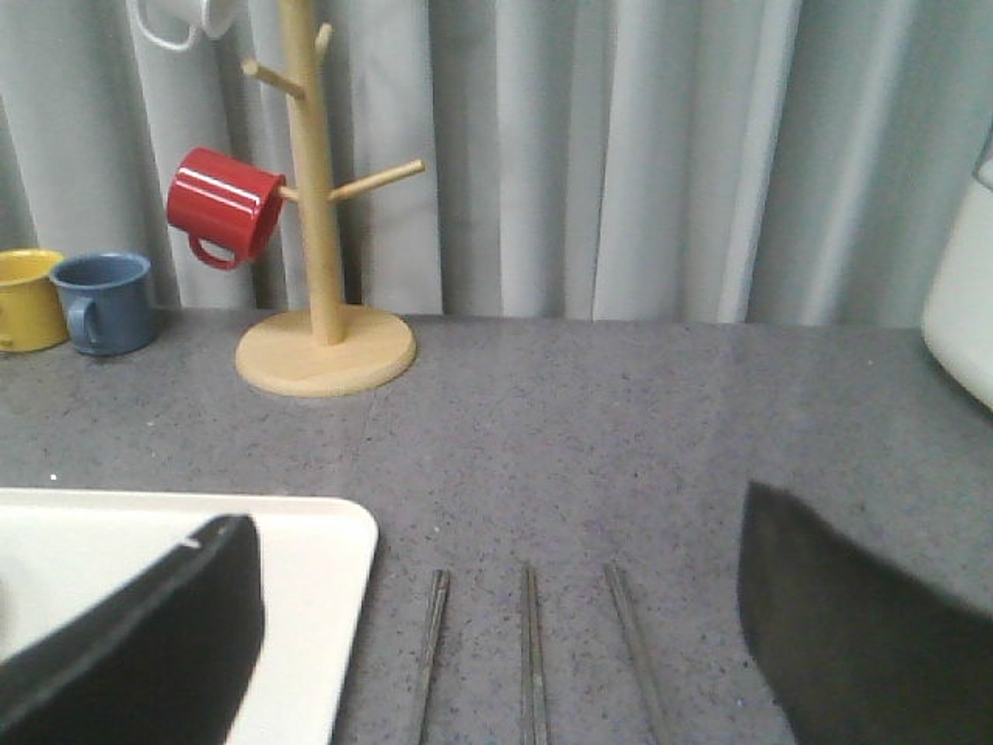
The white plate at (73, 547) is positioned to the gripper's left.
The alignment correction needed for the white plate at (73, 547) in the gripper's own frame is 245 millimetres left and 187 millimetres down.
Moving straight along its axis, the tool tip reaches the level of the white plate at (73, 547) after 275 millimetres.
